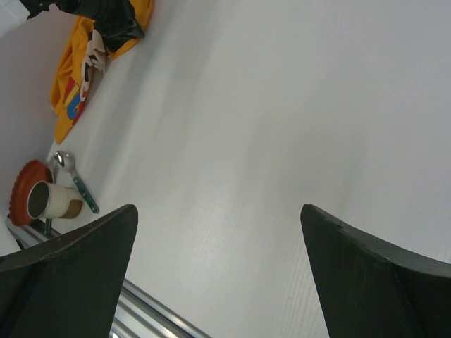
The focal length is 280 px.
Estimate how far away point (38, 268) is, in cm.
7.4
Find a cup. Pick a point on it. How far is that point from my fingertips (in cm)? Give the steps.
Where the fingertips would meet: pixel (218, 208), depth ~ 14.9 cm
Cup: pixel (51, 201), depth ~ 54.1 cm
Ahead = object depth - fingertip depth = 54.1 - 14.9 = 39.2 cm
Right of the fingertips ~ -34.1 cm
Down from the fingertips ~ 3.9 cm
Distance = sqrt(ahead**2 + right**2 + down**2) = sqrt(39.2**2 + (-34.1)**2 + 3.9**2) = 52.1 cm
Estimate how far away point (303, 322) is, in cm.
35.1
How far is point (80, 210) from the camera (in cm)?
60.4
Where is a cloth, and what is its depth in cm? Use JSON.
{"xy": [83, 54], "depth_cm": 71.5}
